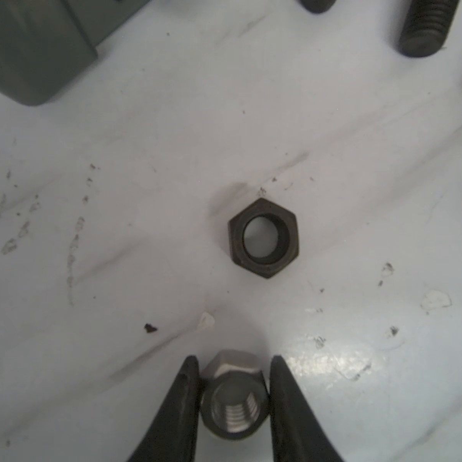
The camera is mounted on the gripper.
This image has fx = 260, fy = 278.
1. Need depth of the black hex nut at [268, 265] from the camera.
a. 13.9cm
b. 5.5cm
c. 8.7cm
c
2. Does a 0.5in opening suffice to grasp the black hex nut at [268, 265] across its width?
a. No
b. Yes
a
